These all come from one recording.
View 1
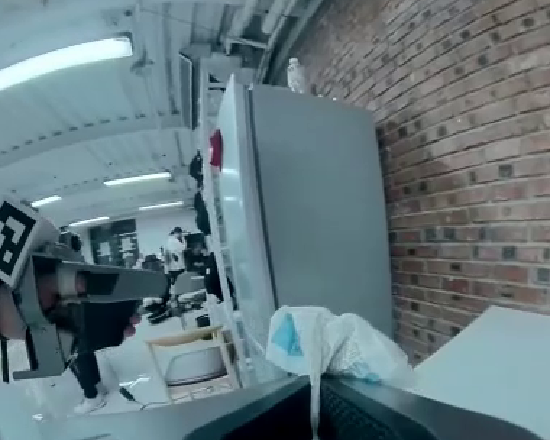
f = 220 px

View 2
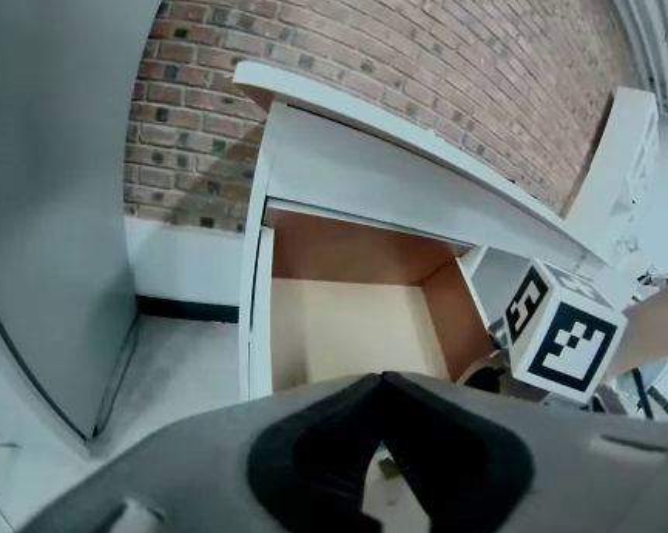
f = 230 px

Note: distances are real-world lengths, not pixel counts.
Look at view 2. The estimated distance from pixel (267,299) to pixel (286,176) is 4.2 in.
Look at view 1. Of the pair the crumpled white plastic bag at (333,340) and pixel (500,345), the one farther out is pixel (500,345).
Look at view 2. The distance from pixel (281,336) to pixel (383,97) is 29.2 in.
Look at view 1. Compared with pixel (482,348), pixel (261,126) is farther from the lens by 15.3 in.
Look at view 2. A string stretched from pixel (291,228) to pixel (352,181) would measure 3.2 in.
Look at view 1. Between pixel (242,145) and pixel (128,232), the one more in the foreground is pixel (242,145).
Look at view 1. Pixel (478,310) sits 18.4 in from the camera.
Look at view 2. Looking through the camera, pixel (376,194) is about 8.8 in away.
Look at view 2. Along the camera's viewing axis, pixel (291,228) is 9.6 in out.
